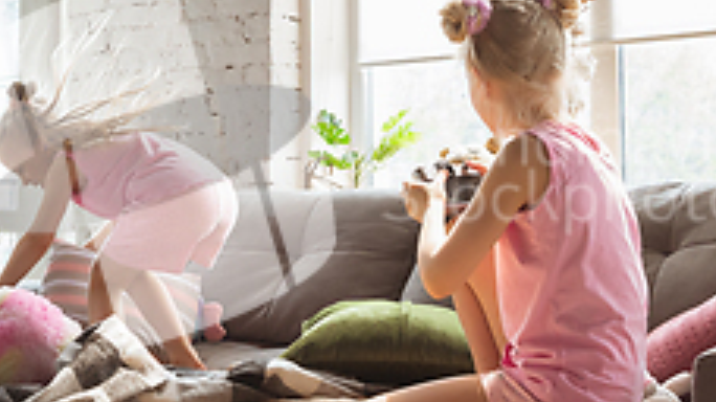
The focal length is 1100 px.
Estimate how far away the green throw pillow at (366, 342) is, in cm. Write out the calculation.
Opposite edges: (282, 353), (471, 353)
Real size: about 38.8 cm
Apparent size = 471 - 282 = 189 px
Distance from the camera = focal length * real size / apparent size = 1100 * 38.8 / 189 = 225.8 cm
